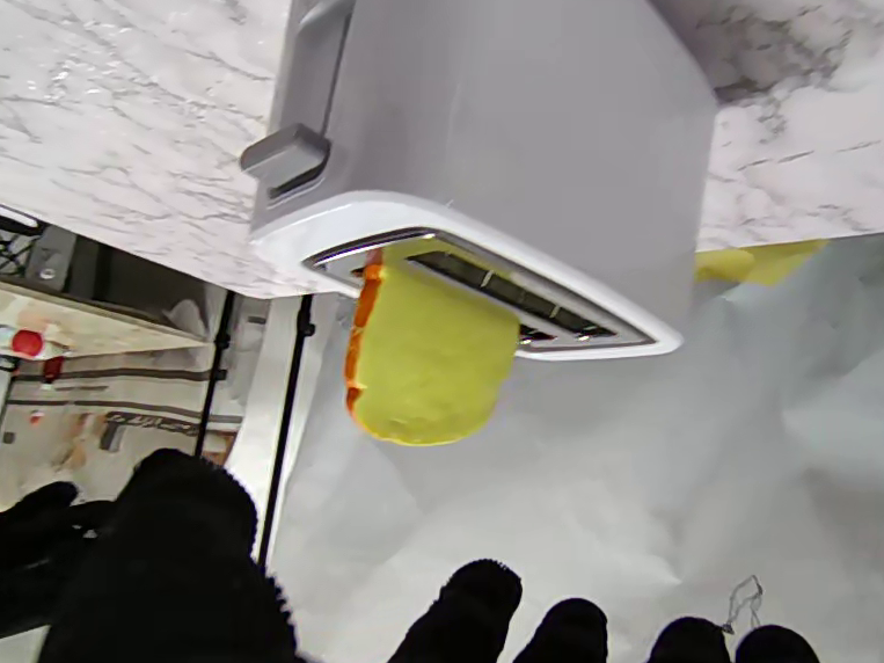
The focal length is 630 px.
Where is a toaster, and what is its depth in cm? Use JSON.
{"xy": [496, 102], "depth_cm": 23.5}
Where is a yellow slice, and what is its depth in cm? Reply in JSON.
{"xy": [435, 340], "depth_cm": 33.6}
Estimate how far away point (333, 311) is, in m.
1.211
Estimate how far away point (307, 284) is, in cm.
93.9
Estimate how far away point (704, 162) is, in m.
0.339
